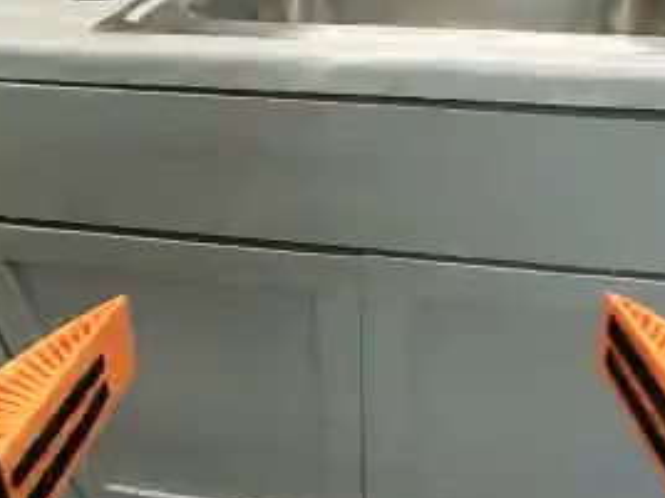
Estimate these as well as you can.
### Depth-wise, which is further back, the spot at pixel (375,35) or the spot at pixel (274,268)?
The spot at pixel (274,268)

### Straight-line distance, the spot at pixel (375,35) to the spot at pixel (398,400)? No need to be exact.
43 cm

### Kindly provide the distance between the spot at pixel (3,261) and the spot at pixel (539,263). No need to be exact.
57 cm

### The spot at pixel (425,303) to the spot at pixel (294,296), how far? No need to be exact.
14 cm

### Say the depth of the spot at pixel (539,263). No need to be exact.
54 cm

